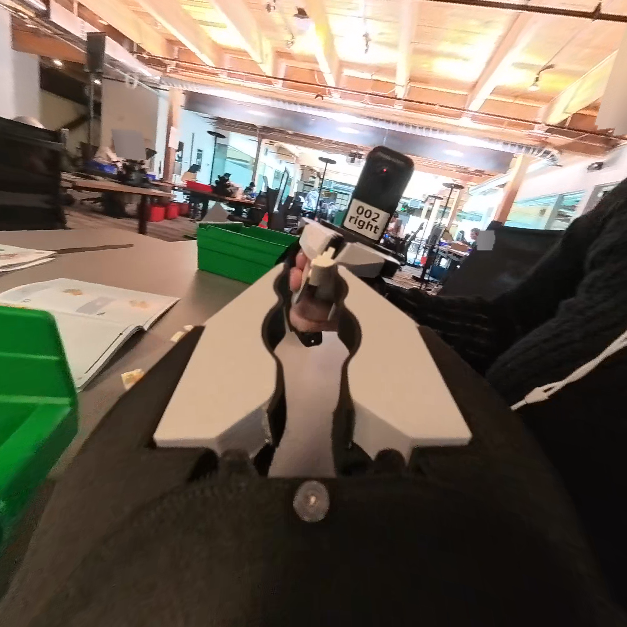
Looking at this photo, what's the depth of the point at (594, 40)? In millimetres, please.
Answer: Estimated at 3235 millimetres.
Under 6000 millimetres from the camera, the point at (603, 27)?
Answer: yep
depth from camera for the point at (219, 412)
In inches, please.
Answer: Around 2.8 inches.
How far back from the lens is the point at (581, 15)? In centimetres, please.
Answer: Somewhere near 230.6 centimetres.
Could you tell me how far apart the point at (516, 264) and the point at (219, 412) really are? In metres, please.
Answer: Straight line: 1.010 metres.
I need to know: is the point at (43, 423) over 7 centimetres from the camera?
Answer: yep
